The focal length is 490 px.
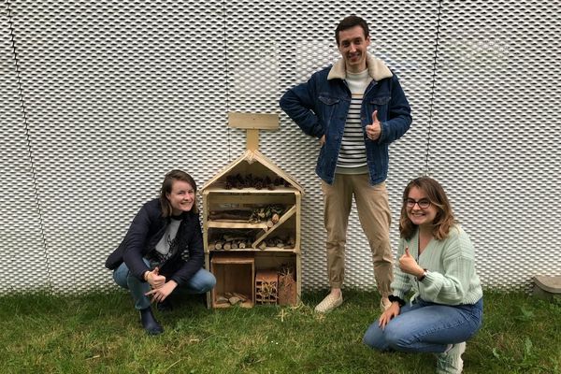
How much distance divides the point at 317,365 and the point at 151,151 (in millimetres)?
1944

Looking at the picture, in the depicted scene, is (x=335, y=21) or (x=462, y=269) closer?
(x=462, y=269)

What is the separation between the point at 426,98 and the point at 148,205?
216 centimetres

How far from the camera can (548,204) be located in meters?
3.81

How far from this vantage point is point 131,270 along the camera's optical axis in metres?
3.22

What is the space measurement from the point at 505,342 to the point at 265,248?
5.78 feet

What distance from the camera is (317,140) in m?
3.66

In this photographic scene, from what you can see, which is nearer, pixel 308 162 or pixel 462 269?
pixel 462 269

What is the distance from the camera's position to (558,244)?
3904 mm

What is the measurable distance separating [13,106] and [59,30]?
0.67 meters

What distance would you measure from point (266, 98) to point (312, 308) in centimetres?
163

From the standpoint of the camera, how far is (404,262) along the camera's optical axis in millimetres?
2533

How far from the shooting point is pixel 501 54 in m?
3.49

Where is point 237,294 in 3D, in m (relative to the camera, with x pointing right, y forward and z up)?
(-0.35, 3.87, -0.86)

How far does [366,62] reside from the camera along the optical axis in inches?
126

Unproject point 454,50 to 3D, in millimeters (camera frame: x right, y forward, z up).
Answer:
(1249, 3475, 981)

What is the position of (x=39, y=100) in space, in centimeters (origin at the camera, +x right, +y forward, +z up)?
(-177, 356, 63)

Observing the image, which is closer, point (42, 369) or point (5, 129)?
point (42, 369)

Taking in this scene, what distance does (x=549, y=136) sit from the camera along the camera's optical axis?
364 cm

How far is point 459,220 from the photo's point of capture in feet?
12.6

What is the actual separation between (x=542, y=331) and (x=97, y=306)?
3.25 meters
